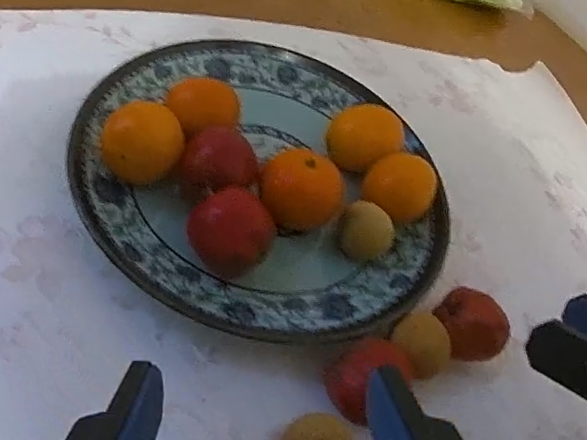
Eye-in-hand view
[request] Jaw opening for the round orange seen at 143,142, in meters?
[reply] 0.033
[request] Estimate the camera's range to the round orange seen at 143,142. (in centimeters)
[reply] 18.0
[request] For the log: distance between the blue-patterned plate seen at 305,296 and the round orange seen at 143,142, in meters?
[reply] 0.088
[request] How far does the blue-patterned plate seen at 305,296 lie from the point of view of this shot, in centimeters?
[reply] 19.2
